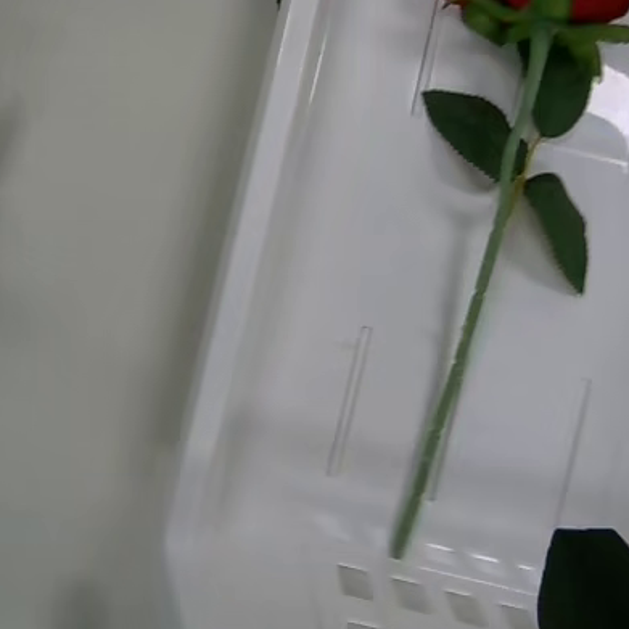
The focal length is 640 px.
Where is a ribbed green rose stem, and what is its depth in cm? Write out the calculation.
Location: (539, 39)
Opposite edges: (401, 558), (548, 26)
Size in the image = √((548 − 401)² + (558 − 26)²) = 552 px
True size ≈ 24.6 cm
Depth = focal length × true size ÷ size in the image = 640 × 24.6 ÷ 552 = 28.5 cm
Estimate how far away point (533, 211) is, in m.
0.293
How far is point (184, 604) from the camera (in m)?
0.238
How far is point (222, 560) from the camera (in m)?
0.269
